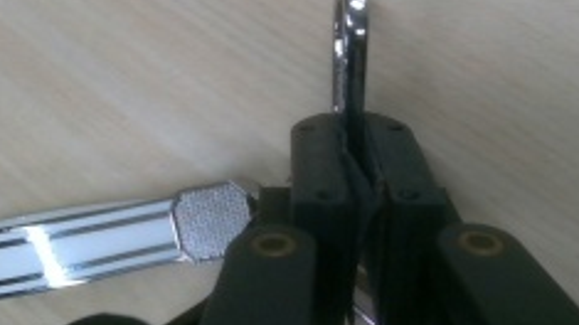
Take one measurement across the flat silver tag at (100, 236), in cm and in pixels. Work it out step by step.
Actual span: about 1.8 cm
Opposite edges: (95, 206), (106, 274)
Span in pixels = sqrt((106 - 95)^2 + (274 - 206)^2) = 69 px
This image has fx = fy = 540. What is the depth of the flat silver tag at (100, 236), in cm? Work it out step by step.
Distance from the camera = focal length * actual span / span in pixels = 540 * 1.8 / 69 = 14.1 cm
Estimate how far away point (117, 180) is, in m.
0.138
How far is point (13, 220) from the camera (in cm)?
14.9
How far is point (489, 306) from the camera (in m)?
0.058
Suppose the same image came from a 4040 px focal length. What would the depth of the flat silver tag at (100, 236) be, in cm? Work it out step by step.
Distance from the camera = focal length * actual span / span in pixels = 4040 * 1.8 / 69 = 105.4 cm
